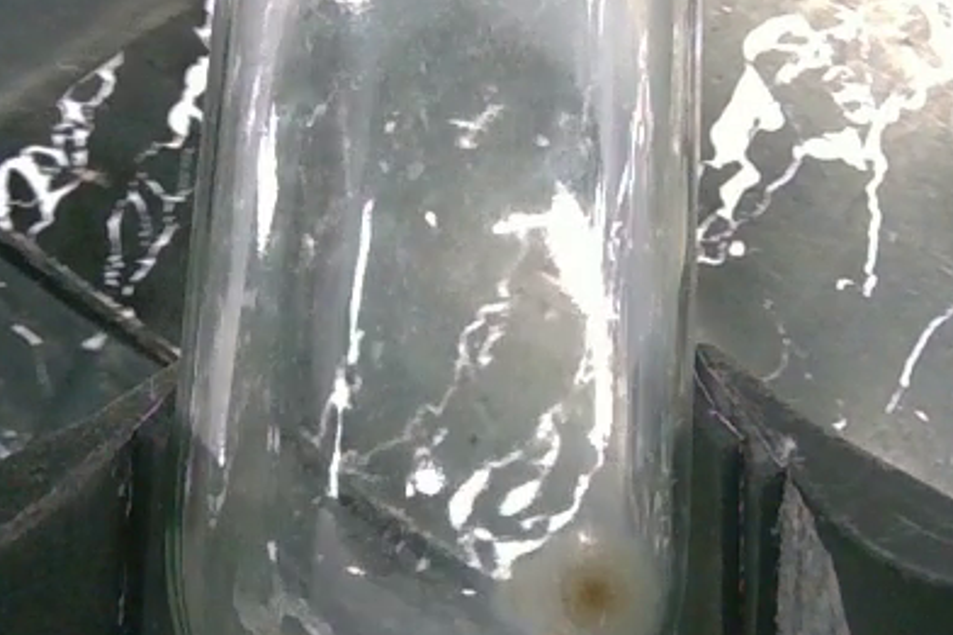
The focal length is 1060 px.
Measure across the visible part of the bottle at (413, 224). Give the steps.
Real size ≈ 5.7 cm
Endpoints: (198, 218), (692, 234)
Size in pixels = √((692 - 198)² + (234 - 218)²) = 494 px
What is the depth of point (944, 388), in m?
0.335
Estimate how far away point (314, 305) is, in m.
0.111
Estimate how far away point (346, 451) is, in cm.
10.7
